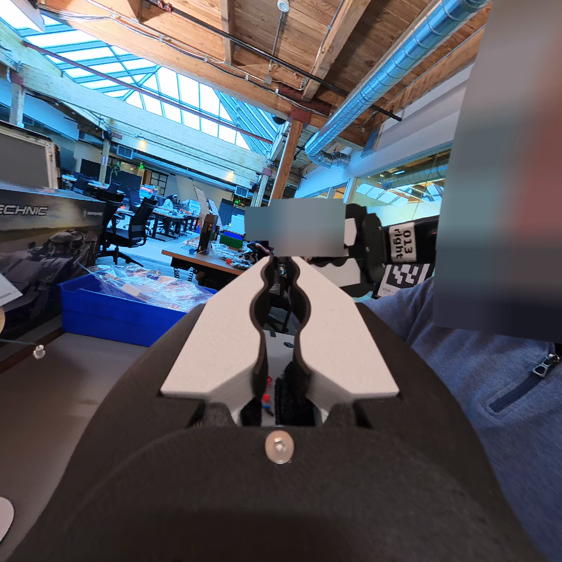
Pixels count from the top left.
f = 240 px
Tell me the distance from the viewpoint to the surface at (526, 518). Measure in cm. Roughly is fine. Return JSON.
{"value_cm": 24}

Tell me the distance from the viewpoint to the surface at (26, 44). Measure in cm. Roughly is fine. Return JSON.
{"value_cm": 454}

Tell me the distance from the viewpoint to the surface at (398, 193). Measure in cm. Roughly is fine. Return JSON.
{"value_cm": 324}

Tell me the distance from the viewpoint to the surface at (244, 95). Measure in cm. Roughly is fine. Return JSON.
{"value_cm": 368}

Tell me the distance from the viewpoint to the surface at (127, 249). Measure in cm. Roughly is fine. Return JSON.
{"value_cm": 417}

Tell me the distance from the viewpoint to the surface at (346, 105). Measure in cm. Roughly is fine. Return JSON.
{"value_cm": 270}

